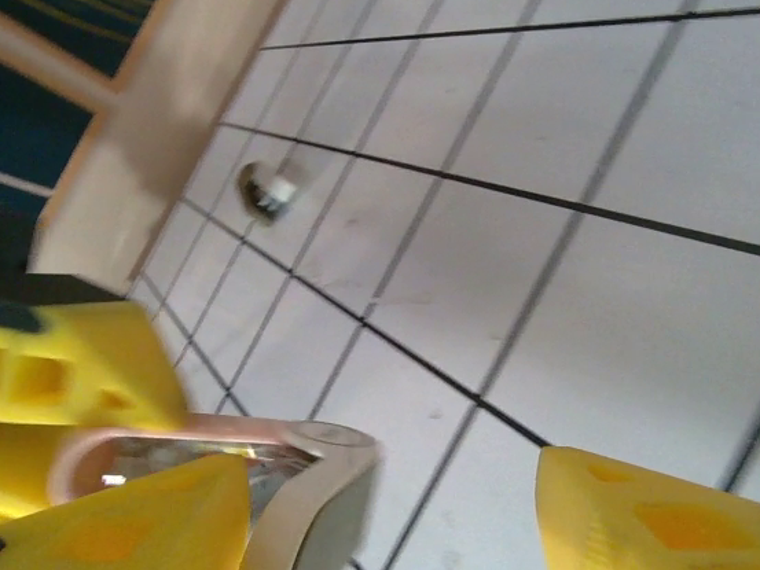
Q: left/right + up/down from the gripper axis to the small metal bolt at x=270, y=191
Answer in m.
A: left by 0.09 meters, down by 0.06 meters
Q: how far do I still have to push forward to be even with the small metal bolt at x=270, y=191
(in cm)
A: approx. 35 centimeters
